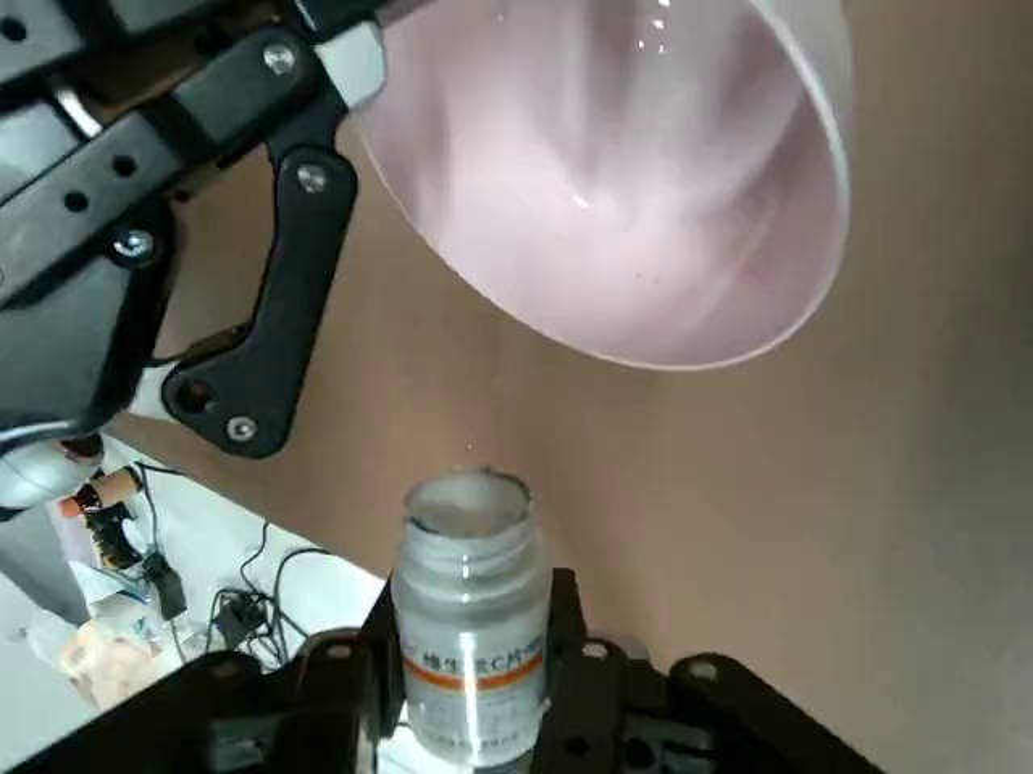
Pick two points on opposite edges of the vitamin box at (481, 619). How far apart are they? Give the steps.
True size ≈ 3.1 cm
Endpoints: (394, 614), (547, 623)
Size in pixels = √((547 − 394)² + (623 − 614)²) = 153 px
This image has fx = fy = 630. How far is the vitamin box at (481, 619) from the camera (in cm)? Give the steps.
Distance = focal length × true size ÷ size in pixels = 630 × 3.1 ÷ 153 = 12.8 cm
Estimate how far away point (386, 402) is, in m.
0.527
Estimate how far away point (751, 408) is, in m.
0.352
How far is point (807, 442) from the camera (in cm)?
34.1
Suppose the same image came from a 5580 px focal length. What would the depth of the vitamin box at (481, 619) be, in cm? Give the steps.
Distance = focal length × true size ÷ size in pixels = 5580 × 3.1 ÷ 153 = 113.1 cm
